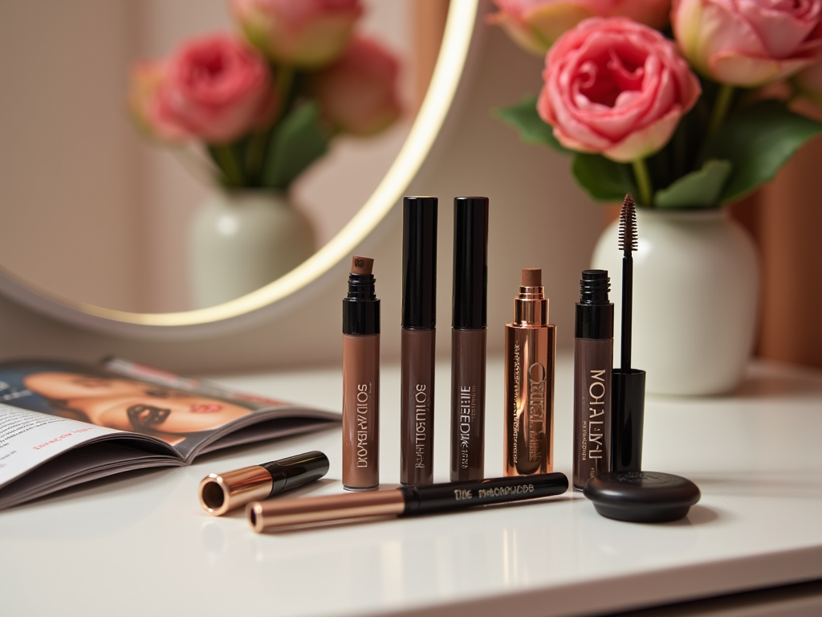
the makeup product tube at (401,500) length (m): 0.127
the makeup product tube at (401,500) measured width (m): 0.011
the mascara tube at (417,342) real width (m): 0.013
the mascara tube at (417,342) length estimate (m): 0.120
